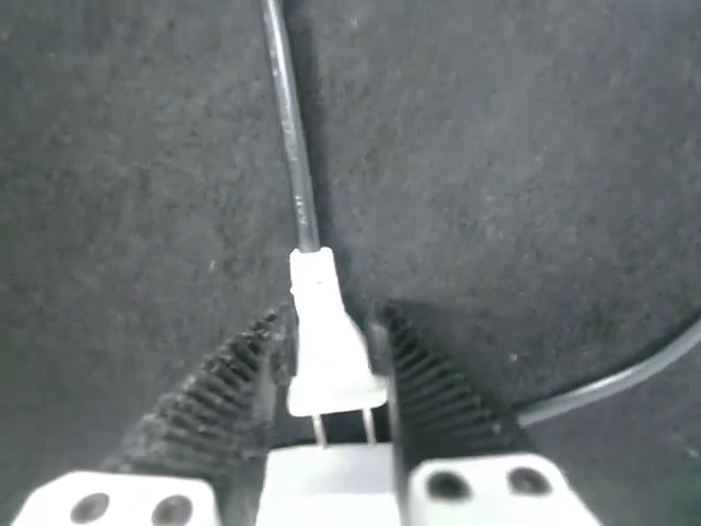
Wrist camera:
what depth is the point at (471,192) at
[1] 75 mm [2] 111 mm [3] 35 mm [4] 51 mm
2
So which is further, the point at (606,494) or the point at (571,25)?
[1] the point at (606,494) [2] the point at (571,25)
1
At what distance from the camera does the point at (509,187) appear?
[1] 31 mm [2] 73 mm [3] 48 mm [4] 111 mm
4
The point at (52,368) — depth?
[1] 127 mm [2] 222 mm
1
Let me check the distance from the point at (471,192) to the point at (606,494).
[1] 189 mm [2] 95 mm [3] 376 mm [4] 48 mm
2
Give the 3D distance separating the point at (100,81) and the point at (571,25).
[1] 97 mm [2] 206 mm
1
